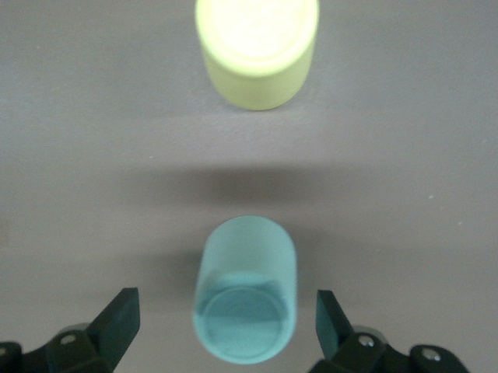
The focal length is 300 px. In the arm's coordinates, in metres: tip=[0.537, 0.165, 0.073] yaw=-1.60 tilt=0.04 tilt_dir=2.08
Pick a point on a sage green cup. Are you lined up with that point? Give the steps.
Sage green cup: at (247, 299)
Where the gripper would land: (231, 297)
Error right in the image ~ 0.009 m
Error up in the image ~ 0.001 m
Image right, in the arm's axes = (cos(yaw), sin(yaw)) = (cos(-1.60), sin(-1.60)) = (-0.029, -1.000)
Image up, in the arm's axes = (-sin(yaw), cos(yaw)) = (1.000, -0.029)
Move = error right * image right + error up * image up = 0.009 * (-0.029, -1.000) + 0.001 * (1.000, -0.029) = (0.001, -0.009) m
Goal = tip + move = (0.537, 0.165) + (0.001, -0.009) = (0.538, 0.156) m
Distance to move = sqrt(0.001**2 + (-0.009)**2) = 0.009 m
Lined up (within 0.02 m)? 0.009 < 0.02, so yes
